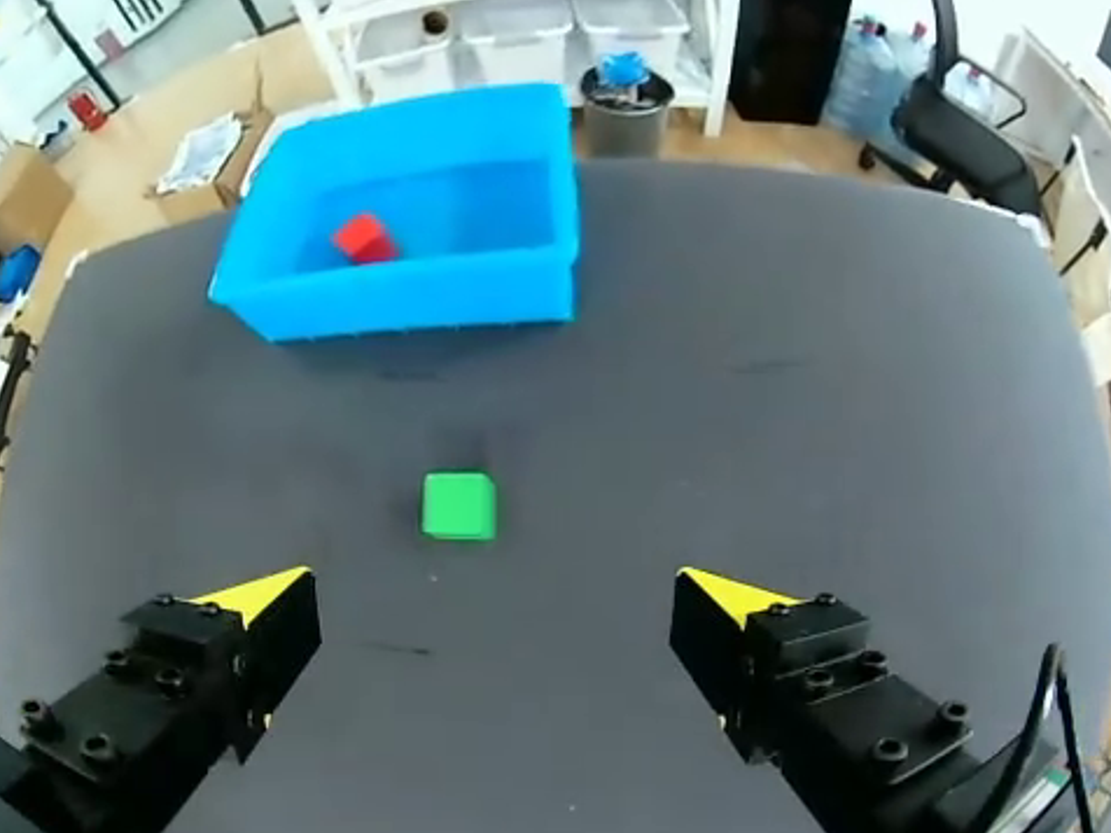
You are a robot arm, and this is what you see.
Does the green cube at (458, 495) measure more than 64 mm in width?

no

Depth relative to the camera, the blue plastic box at (463, 173) vs the green cube at (458, 495): closer or farther?

farther

With respect to the picture, does the red cube at (365, 243) head down or up to reach the green cube at (458, 495)?

down

vertically in the picture, does the blue plastic box at (463, 173) go down or up to reach the green cube at (458, 495)?

down

Give the horizontal direction the red cube at (365, 243) has to move in to be centred in the image.

right

